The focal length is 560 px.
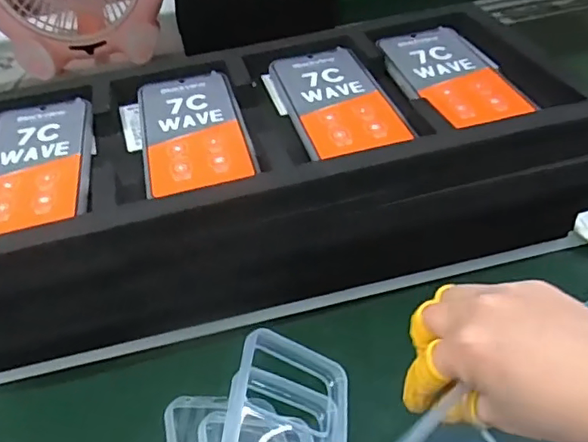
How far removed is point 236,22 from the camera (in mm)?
770

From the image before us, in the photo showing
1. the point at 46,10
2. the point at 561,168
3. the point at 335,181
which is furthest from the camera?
the point at 46,10

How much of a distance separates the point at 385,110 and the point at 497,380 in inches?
9.39

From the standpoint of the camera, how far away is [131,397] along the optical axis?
0.399 m

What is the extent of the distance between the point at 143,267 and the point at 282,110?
178 millimetres

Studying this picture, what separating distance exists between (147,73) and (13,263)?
22.8cm

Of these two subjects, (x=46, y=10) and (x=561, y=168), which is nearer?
(x=561, y=168)

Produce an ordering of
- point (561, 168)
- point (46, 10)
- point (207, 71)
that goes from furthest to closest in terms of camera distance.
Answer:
1. point (46, 10)
2. point (207, 71)
3. point (561, 168)

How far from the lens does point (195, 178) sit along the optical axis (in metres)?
0.381

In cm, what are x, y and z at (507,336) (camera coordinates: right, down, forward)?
(9.3, 5.0, 24.2)

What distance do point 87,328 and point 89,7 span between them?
58.7 centimetres

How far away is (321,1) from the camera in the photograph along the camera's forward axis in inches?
30.31

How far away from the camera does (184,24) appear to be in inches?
30.26

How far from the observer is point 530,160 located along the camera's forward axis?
0.386 metres

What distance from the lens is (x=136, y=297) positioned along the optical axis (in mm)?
384

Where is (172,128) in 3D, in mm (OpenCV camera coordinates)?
(-95, -72, 433)

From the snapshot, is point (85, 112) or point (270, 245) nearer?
point (270, 245)

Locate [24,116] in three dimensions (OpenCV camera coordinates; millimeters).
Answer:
(-222, -86, 458)

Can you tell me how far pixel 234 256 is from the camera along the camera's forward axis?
38.4 centimetres

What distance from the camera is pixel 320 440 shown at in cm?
36.6

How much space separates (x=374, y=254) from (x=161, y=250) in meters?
0.159

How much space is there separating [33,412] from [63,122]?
224 mm
